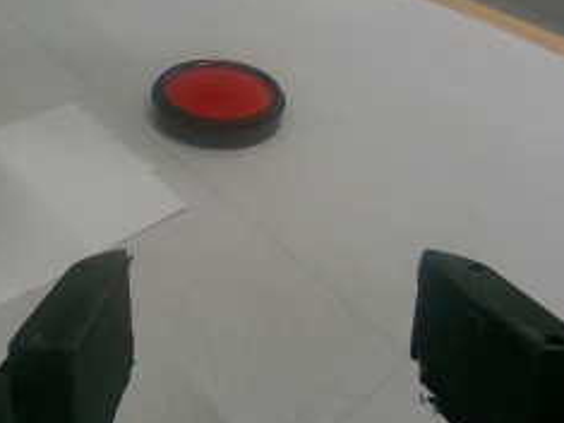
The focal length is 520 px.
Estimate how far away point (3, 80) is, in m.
0.283
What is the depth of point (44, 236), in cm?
20.6
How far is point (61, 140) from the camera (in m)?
0.249
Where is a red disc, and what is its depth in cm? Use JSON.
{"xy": [214, 92], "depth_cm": 26.8}
